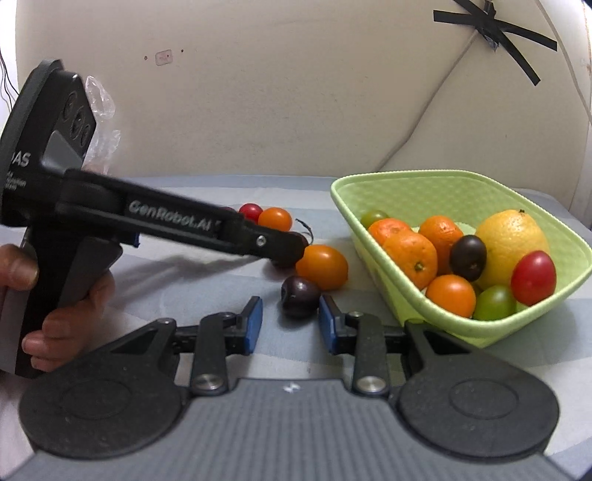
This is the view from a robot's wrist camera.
The surface at 297,332 is how far from the surface at 340,182 in mm?
116 mm
which of the surface at 263,80 and the surface at 58,202 does the camera see from farther away
The surface at 263,80
Is the surface at 340,182 nearer to the camera than the surface at 297,332, or the other way round?
The surface at 297,332
How far apart are the surface at 238,221 and the surface at 222,75 in real space, point to point in mm?
329 mm
